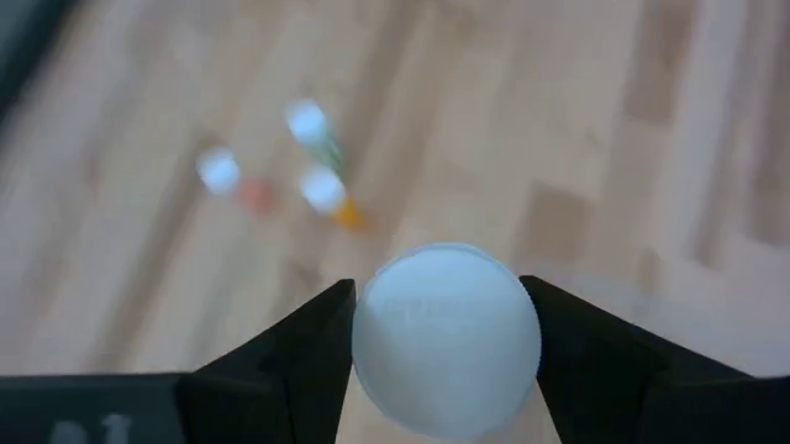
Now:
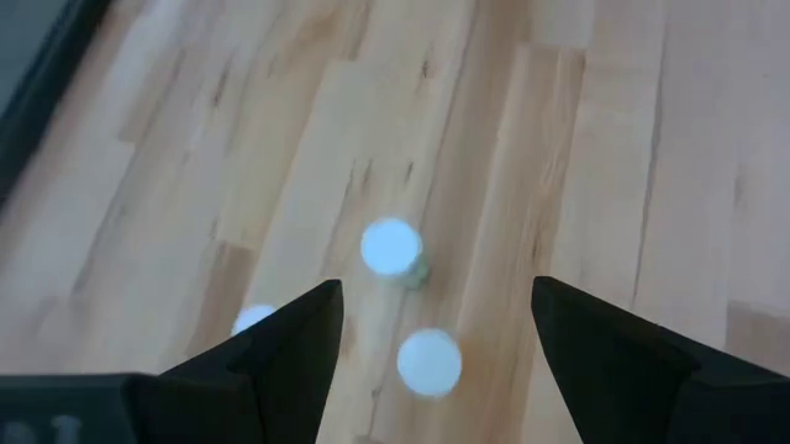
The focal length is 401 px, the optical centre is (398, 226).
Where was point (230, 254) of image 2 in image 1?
[206, 140]
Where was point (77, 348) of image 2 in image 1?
[89, 200]
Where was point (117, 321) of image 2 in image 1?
[120, 183]
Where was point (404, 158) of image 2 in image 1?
[338, 80]
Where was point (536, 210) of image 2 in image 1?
[423, 122]
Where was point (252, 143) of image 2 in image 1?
[228, 62]
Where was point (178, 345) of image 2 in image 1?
[165, 201]
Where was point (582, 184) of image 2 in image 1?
[456, 106]
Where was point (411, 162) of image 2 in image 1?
[343, 83]
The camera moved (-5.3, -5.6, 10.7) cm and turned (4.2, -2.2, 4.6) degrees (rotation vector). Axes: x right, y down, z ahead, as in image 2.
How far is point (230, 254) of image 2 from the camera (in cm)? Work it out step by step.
In image 1: (206, 140)
Lens distortion: small
Corrected for the turn = (206, 140) rotated by (-4.2, 2.2, -4.6) degrees = (222, 186)
Shift in y = 186 − 254 = -68 px
Pixels from centre = 186 − 226 = -40 px
Depth = (focal length × move down − pixels from centre × move ahead) / shift = (401 × (-5.6) − (-40) × 10.7) / (-68) = (-2245.6 − (-428)) / (-68) = -1817.6 / (-68) = 26.7 cm
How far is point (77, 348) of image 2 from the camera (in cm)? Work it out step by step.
In image 1: (89, 200)
Lens distortion: small
Corrected for the turn = (89, 200) rotated by (-4.2, 2.2, -4.6) degrees = (113, 253)
Shift in y = 253 − 348 = -95 px
Pixels from centre = 253 − 226 = 27 px
Depth = (focal length × move down − pixels from centre × move ahead) / shift = (401 × (-5.6) − 27 × 10.7) / (-95) = (-2245.6 − 288.9) / (-95) = -2534.5 / (-95) = 26.7 cm
